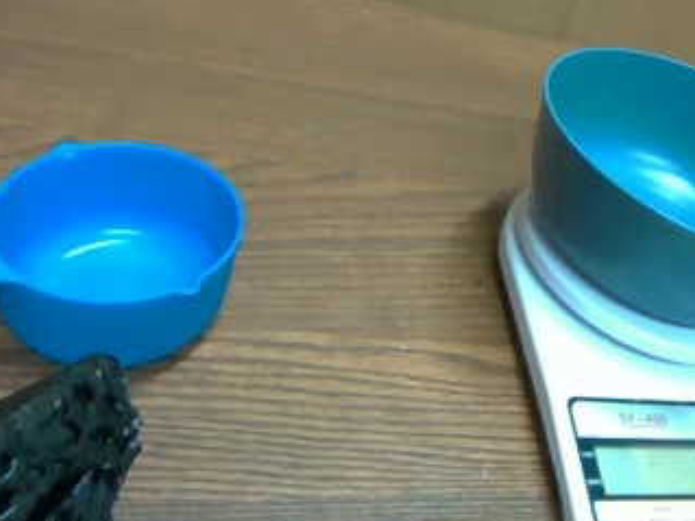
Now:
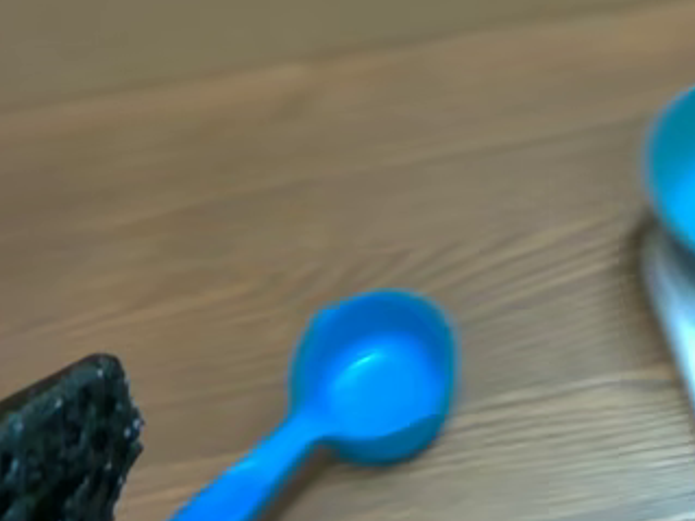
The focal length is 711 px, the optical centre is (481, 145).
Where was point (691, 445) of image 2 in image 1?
[523, 442]
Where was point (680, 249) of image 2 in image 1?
[563, 190]
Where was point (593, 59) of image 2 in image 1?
[469, 57]
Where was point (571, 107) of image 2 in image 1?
[438, 86]
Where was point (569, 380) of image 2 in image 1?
[379, 336]
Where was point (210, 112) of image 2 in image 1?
out of view
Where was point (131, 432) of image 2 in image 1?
on the gripper
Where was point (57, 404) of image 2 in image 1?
on the gripper
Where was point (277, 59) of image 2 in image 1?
out of view
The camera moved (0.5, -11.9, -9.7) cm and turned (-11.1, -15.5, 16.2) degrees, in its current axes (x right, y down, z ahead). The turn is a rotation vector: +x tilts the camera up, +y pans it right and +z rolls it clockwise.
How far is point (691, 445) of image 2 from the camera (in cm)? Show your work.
Match in image 1: (523, 442)
Lens distortion: small
Corrected for the turn = (523, 442) rotated by (11.1, 15.5, -16.2) degrees = (779, 255)
Parallax in y = 255 - 445 = -190 px
Pixels from centre = 255 - 145 = 110 px
Depth = (focal length * move down - pixels from centre * move ahead) / parallax = (711 * (-11.9) - 110 * (-9.7)) / (-190) = (-8460.9 - (-1067)) / (-190) = -7393.9 / (-190) = 38.9 cm
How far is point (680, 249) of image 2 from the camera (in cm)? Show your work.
Match in image 1: (563, 190)
Lens distortion: small
Corrected for the turn = (563, 190) rotated by (11.1, 15.5, -16.2) degrees = (759, -5)
Parallax in y = -5 - 249 = -254 px
Pixels from centre = -5 - 145 = -150 px
Depth = (focal length * move down - pixels from centre * move ahead) / parallax = (711 * (-11.9) - (-150) * (-9.7)) / (-254) = (-8460.9 - 1455) / (-254) = -9915.9 / (-254) = 39.0 cm
